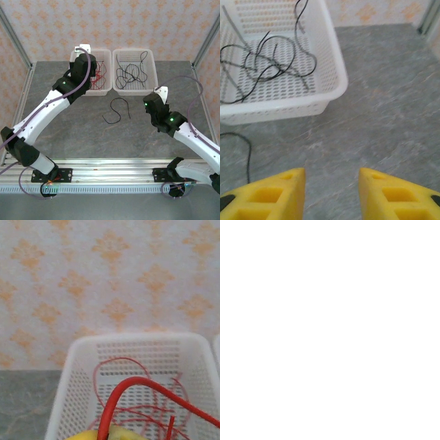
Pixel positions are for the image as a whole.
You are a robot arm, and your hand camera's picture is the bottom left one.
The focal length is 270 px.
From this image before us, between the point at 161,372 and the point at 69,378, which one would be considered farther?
the point at 161,372

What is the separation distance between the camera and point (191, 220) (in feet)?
1.31

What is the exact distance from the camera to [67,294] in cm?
50.0

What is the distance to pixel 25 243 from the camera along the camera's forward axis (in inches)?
17.44

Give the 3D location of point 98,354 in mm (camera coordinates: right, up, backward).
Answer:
(-24, -51, -558)

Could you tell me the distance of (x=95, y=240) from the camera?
431 millimetres

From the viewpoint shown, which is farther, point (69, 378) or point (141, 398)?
point (141, 398)

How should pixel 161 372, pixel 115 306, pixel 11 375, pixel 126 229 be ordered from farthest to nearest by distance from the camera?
pixel 11 375, pixel 161 372, pixel 115 306, pixel 126 229

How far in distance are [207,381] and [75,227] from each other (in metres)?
0.33

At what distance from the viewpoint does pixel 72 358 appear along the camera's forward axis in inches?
19.93

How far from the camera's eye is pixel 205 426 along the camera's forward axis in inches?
16.75

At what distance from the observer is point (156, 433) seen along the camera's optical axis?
473 mm

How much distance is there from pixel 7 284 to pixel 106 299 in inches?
7.30

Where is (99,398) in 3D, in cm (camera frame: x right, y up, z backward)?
(-2.2, -14.0, -54.7)

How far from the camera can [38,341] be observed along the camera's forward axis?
58.3 centimetres

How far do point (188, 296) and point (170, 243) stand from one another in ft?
0.34

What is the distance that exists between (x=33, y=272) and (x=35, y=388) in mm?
263

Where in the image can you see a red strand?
[162,390]
